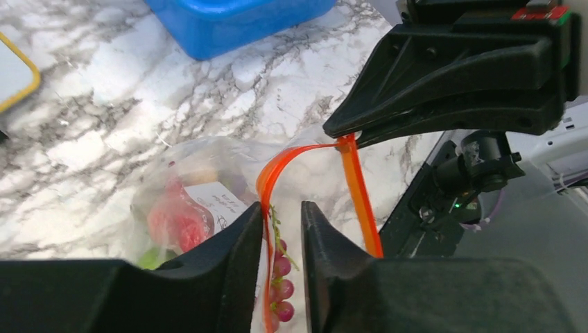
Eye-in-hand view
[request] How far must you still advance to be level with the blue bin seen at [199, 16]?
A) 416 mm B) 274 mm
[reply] B)
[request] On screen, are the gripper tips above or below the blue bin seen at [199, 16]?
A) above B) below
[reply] B)
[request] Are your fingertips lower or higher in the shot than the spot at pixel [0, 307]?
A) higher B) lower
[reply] A)
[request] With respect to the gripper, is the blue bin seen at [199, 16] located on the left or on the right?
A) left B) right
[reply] A)
